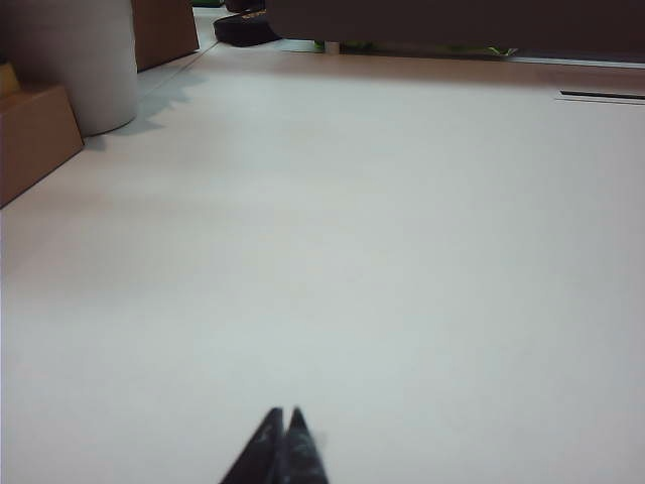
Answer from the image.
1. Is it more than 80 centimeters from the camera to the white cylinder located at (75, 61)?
no
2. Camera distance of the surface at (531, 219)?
36.7 centimeters
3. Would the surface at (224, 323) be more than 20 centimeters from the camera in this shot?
yes
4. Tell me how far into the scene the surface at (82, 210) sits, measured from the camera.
37.6 centimeters
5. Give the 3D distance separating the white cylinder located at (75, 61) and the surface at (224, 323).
31.8 centimeters
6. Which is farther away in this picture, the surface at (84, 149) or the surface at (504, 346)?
the surface at (84, 149)
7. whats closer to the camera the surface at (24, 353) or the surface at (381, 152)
the surface at (24, 353)
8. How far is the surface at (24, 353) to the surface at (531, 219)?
36.0 centimeters
